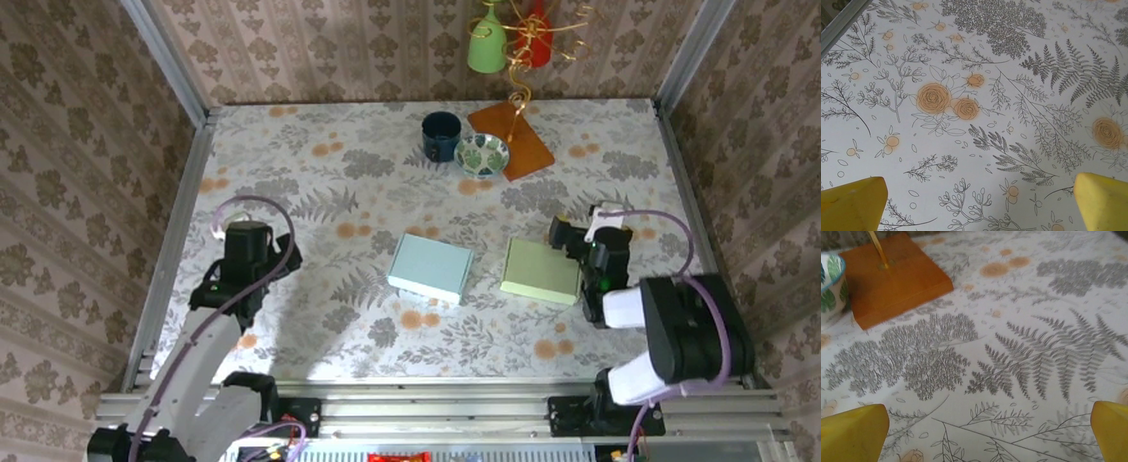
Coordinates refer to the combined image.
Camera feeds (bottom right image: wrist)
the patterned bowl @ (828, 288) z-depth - 20.6 cm
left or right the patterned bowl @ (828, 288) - Left
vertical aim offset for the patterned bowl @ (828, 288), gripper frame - 2.8 cm up
